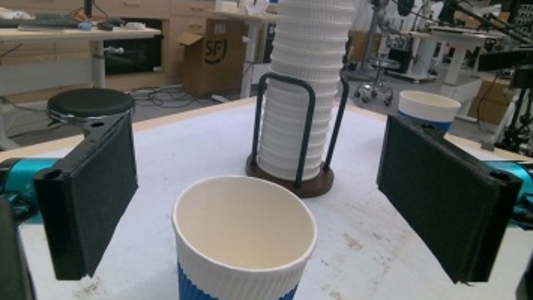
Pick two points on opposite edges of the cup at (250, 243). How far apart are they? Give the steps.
Actual size: about 6.8 cm
Edge pixels: (176, 243), (314, 243)
Apparent size = 314 - 176 = 138 px
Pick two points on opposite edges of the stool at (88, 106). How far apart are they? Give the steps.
Actual size: about 29.8 cm
Edge pixels: (47, 106), (134, 106)
Apparent size = 134 - 47 = 87 px
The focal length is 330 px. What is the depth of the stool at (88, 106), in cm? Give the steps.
Distance from the camera = focal length * actual size / apparent size = 330 * 29.8 / 87 = 113.0 cm
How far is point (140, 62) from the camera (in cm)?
276.5
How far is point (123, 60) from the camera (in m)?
2.659
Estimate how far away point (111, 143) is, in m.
0.083
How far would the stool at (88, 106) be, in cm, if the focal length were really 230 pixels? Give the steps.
Distance from the camera = focal length * actual size / apparent size = 230 * 29.8 / 87 = 78.8 cm
